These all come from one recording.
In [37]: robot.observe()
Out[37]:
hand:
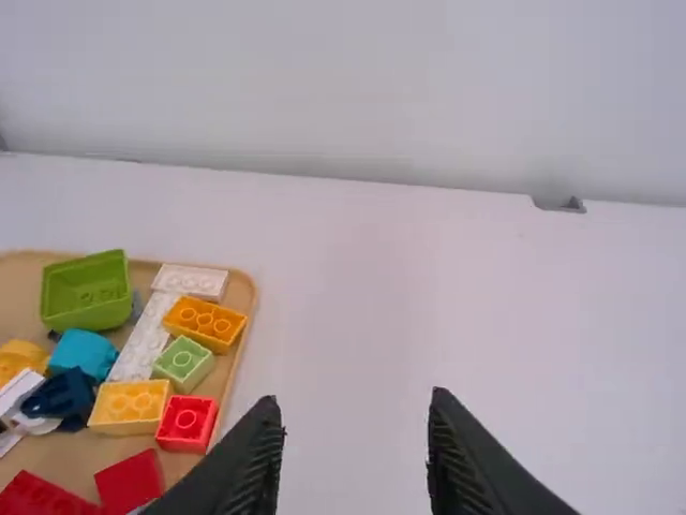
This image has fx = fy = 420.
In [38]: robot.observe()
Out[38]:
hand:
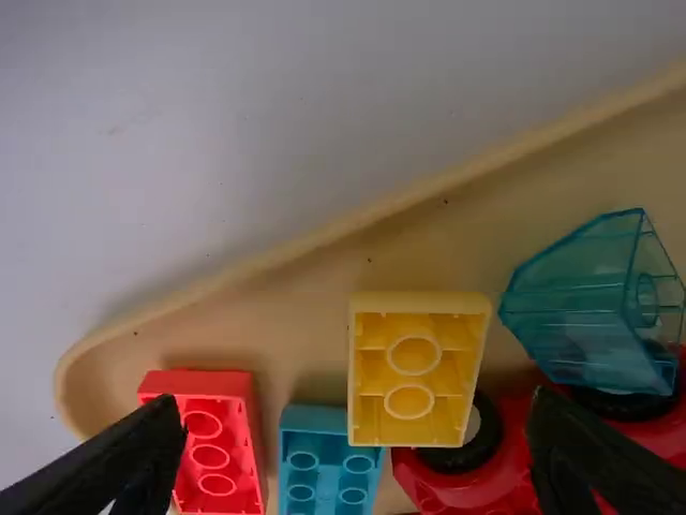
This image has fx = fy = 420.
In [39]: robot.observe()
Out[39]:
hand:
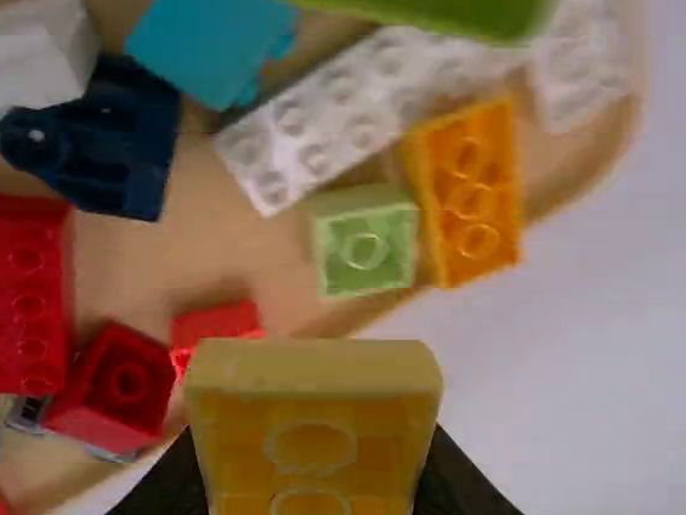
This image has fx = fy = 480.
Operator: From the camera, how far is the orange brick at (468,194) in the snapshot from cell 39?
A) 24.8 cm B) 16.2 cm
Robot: B
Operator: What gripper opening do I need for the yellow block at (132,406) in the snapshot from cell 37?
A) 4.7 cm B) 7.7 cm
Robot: A
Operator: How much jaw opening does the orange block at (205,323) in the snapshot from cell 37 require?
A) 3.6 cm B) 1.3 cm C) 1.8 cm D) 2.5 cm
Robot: A
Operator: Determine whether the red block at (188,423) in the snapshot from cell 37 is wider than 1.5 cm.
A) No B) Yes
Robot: B
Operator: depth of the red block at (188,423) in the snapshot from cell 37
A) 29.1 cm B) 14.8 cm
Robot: A
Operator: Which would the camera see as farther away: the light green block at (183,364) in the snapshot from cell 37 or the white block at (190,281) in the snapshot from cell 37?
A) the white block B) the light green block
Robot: A
